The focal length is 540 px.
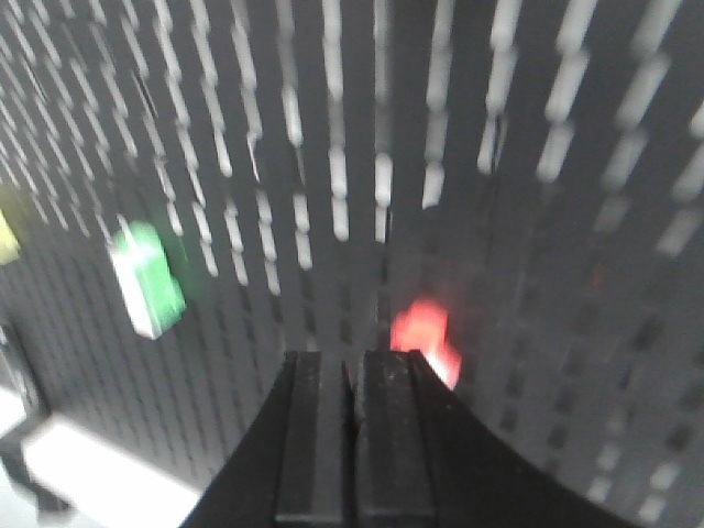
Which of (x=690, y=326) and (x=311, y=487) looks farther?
(x=690, y=326)

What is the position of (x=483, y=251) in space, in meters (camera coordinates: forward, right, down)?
(0.172, 0.042, 0.002)

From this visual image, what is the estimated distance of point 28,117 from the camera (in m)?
0.25

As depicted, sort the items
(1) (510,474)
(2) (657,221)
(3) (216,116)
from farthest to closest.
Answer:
1. (3) (216,116)
2. (2) (657,221)
3. (1) (510,474)

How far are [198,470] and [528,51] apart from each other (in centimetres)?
28.9

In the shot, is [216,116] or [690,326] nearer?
[690,326]

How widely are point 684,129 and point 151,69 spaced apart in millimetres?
171

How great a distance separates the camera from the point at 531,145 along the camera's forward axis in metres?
0.15

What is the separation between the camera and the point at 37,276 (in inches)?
12.46

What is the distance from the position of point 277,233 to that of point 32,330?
0.780 ft

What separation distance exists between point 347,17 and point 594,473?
170mm

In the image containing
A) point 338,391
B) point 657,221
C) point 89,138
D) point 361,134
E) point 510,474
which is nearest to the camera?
point 510,474

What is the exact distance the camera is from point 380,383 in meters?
0.09

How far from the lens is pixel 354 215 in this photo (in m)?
0.19

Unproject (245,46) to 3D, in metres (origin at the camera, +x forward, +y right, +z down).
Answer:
(0.177, -0.034, -0.064)

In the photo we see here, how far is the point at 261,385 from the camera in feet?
0.84

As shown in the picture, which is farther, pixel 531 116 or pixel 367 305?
pixel 367 305

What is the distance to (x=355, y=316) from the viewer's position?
20.8cm

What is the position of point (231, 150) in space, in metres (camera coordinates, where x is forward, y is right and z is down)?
(0.199, -0.044, -0.035)

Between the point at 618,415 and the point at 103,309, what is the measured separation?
9.91 inches

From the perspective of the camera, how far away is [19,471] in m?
0.39

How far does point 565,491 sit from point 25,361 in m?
0.40

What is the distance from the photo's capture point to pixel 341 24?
15.9 cm
